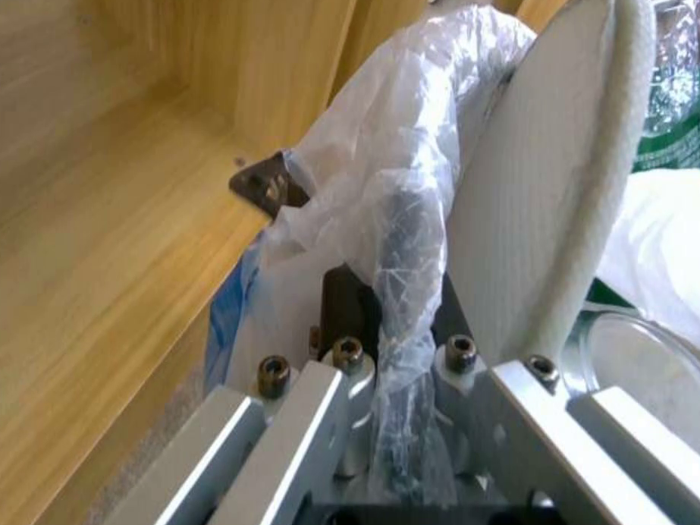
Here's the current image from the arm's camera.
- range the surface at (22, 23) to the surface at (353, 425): 593 millimetres
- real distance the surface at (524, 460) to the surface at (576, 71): 95 millimetres
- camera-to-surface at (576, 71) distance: 119 millimetres
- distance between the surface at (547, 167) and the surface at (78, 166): 447 millimetres
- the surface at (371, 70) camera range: 149 millimetres
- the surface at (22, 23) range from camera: 448 millimetres
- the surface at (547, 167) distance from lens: 121 millimetres
